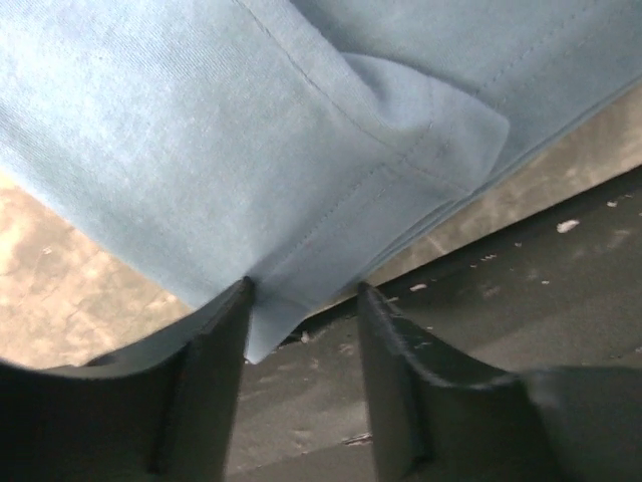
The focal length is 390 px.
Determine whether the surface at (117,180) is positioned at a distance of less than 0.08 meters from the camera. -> no
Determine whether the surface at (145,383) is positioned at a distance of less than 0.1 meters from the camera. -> yes
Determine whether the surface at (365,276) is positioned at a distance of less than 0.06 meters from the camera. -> no
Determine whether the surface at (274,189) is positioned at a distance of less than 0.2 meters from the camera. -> yes
